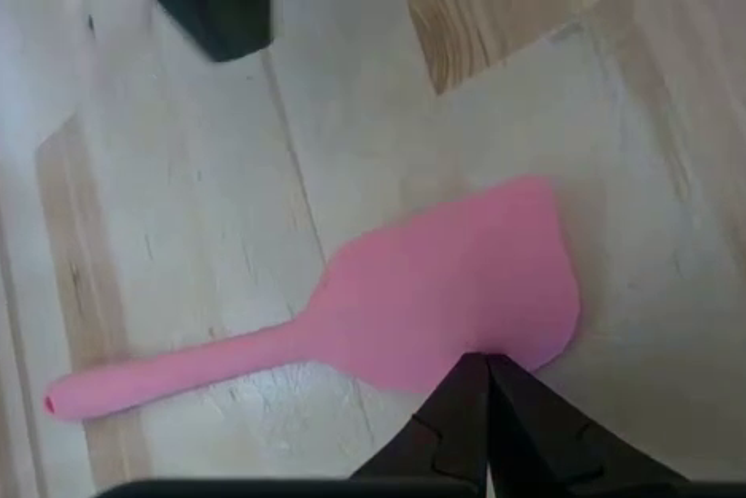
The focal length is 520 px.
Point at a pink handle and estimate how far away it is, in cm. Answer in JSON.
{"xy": [93, 393], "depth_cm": 17.3}
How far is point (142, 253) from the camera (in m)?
0.173
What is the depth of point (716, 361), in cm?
9.0
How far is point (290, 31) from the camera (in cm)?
13.8
